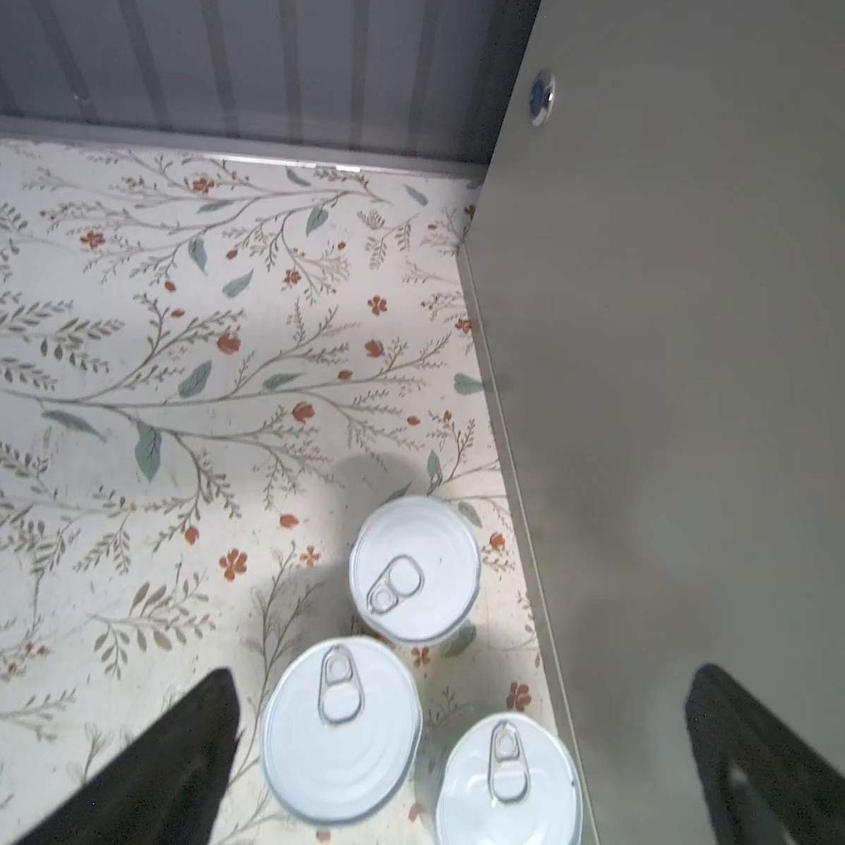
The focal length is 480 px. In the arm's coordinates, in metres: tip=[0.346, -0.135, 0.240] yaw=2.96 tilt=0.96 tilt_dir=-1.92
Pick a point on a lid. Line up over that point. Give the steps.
Lid: pixel (343, 711)
Going straight down, the gripper lands at: (383, 690)
Error right in the picture: about -0.019 m
Error up in the picture: about -0.009 m
Picture right, in the arm's axes = (cos(yaw), sin(yaw)) = (cos(2.96), sin(2.96)) = (-0.984, 0.181)
Picture up, in the arm's axes = (-sin(yaw), cos(yaw)) = (-0.181, -0.984)
Move = error right * picture right + error up * picture up = -0.019 * (-0.984, 0.181) + (-0.009) * (-0.181, -0.984) = (0.020, 0.005) m
New position = tip + move = (0.346, -0.135) + (0.020, 0.005) = (0.366, -0.130) m
Distance to move = sqrt(0.020^2 + 0.005^2) = 0.021 m
Lined up to begin with (within 0.02 m)? 0.021 >= 0.02, so no
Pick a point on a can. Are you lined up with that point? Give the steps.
Can: pixel (417, 553)
Going straight down, the gripper lands at: (383, 690)
Error right in the picture: about 0.016 m
Error up in the picture: about 0.064 m
Picture right, in the arm's axes = (cos(yaw), sin(yaw)) = (cos(2.96), sin(2.96)) = (-0.984, 0.181)
Picture up, in the arm's axes = (-sin(yaw), cos(yaw)) = (-0.181, -0.984)
Move = error right * picture right + error up * picture up = 0.016 * (-0.984, 0.181) + 0.064 * (-0.181, -0.984) = (-0.027, -0.060) m
New position = tip + move = (0.346, -0.135) + (-0.027, -0.060) = (0.319, -0.195) m
Distance to move = sqrt((-0.027)^2 + (-0.060)^2) = 0.066 m
Lined up (within 0.02 m)? 0.066 >= 0.02, so no
